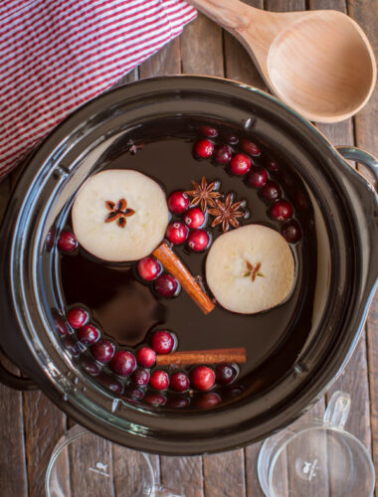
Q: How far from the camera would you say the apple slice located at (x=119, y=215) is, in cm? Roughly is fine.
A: 58
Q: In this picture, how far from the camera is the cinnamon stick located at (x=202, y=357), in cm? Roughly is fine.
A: 59
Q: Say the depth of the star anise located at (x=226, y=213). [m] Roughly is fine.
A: 0.59
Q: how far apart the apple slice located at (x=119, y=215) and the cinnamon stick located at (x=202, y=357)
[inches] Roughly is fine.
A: 5
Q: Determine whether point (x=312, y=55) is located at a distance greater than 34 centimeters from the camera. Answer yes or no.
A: yes
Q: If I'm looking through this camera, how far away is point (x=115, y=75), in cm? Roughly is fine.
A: 62
